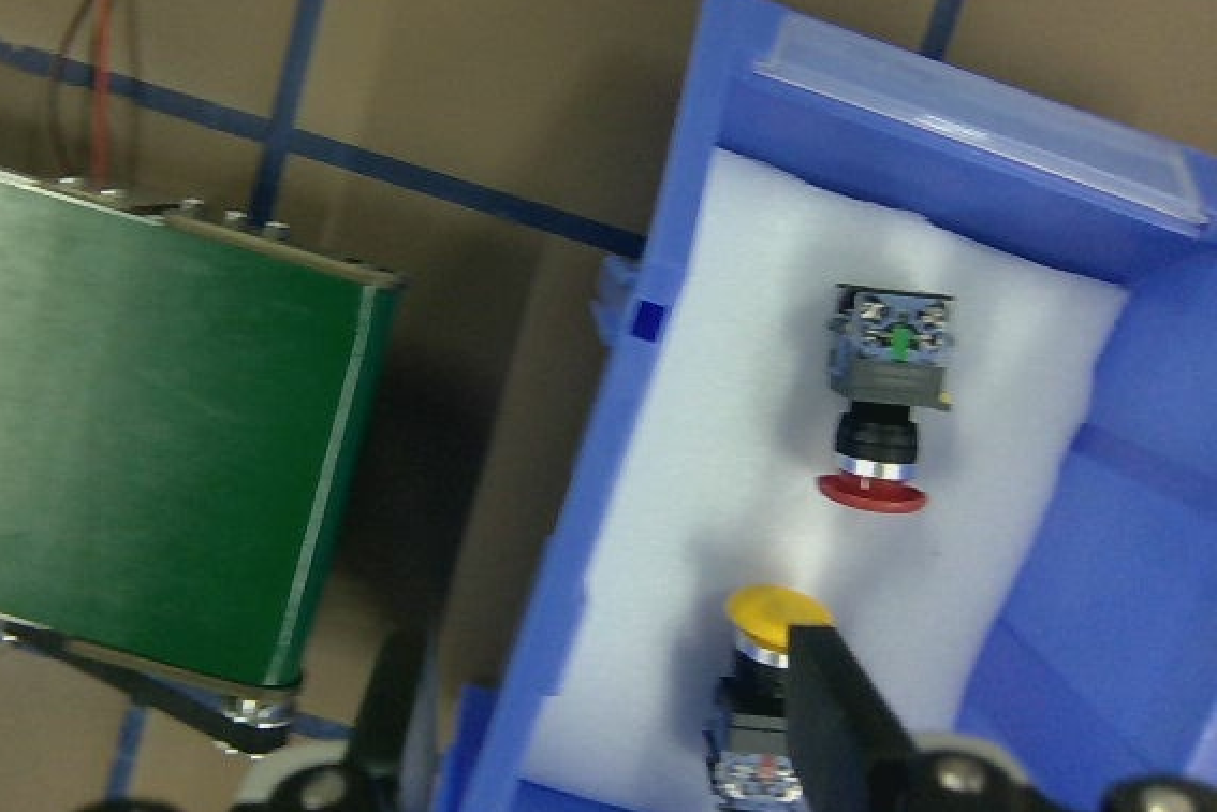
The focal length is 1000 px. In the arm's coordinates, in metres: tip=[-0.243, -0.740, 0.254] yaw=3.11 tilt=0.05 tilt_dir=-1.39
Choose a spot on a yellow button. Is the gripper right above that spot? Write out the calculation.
Yellow button: pixel (760, 611)
Where the gripper would land: (583, 505)
Error right in the image ≈ 0.067 m
Error up in the image ≈ -0.064 m
Image right, in the arm's axes = (cos(yaw), sin(yaw)) = (cos(3.11), sin(3.11)) = (-1.000, 0.032)
Image up, in the arm's axes = (-sin(yaw), cos(yaw)) = (-0.032, -1.000)
Move = error right * image right + error up * image up = 0.067 * (-1.000, 0.032) + (-0.064) * (-0.032, -1.000) = (-0.065, 0.066) m
Goal = tip + move = (-0.243, -0.740) + (-0.065, 0.066) = (-0.308, -0.674) m
Length of the move = sqrt((-0.065)^2 + 0.066^2) = 0.093 m
Lined up (within 0.02 m)? 0.093 >= 0.02, so no
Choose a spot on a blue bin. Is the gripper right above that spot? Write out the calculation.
Blue bin: pixel (1095, 675)
Where the gripper would land: (583, 505)
Error right in the image ≈ 0.170 m
Error up in the image ≈ -0.075 m
Image right, in the arm's axes = (cos(yaw), sin(yaw)) = (cos(3.11), sin(3.11)) = (-1.000, 0.032)
Image up, in the arm's axes = (-sin(yaw), cos(yaw)) = (-0.032, -1.000)
Move = error right * image right + error up * image up = 0.170 * (-1.000, 0.032) + (-0.075) * (-0.032, -1.000) = (-0.168, 0.080) m
Goal = tip + move = (-0.243, -0.740) + (-0.168, 0.080) = (-0.411, -0.660) m
Length of the move = sqrt((-0.168)^2 + 0.080^2) = 0.186 m
Lined up (within 0.02 m)? 0.186 >= 0.02, so no
